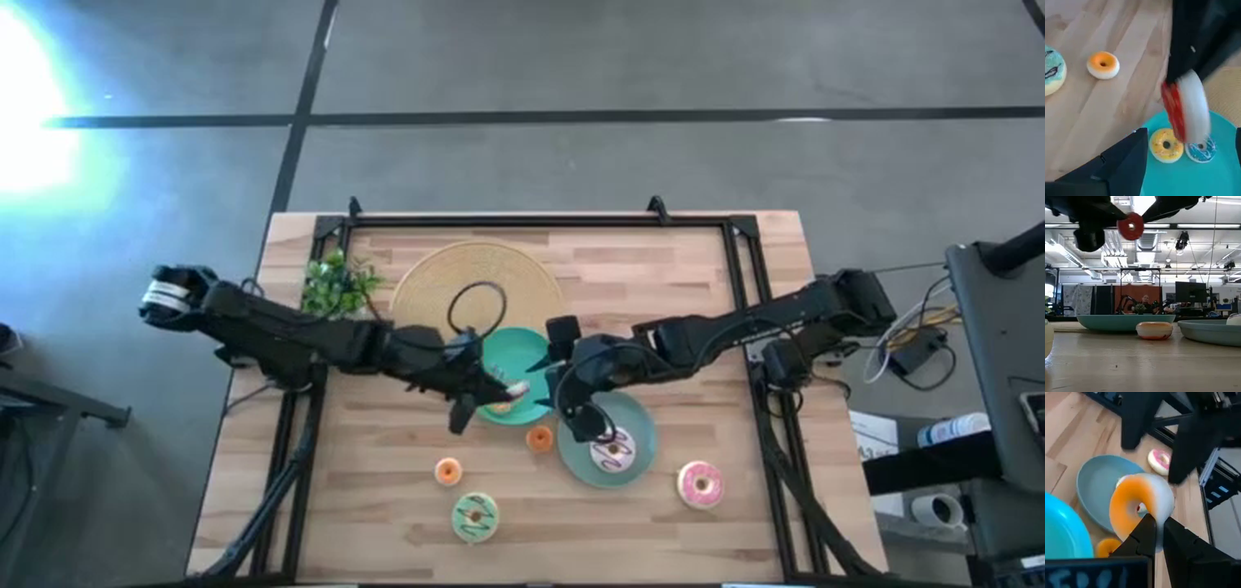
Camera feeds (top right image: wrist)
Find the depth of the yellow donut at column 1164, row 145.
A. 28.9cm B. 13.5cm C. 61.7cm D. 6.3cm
A.

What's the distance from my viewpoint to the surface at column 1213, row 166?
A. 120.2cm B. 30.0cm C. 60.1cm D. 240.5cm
B.

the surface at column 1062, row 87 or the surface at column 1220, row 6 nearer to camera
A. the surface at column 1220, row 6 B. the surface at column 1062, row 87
A.

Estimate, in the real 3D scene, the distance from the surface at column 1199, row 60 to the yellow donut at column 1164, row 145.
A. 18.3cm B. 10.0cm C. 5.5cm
A.

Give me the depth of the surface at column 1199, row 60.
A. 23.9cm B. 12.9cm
B.

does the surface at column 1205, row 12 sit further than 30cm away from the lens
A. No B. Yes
A.

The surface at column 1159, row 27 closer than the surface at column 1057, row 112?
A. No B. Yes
A.

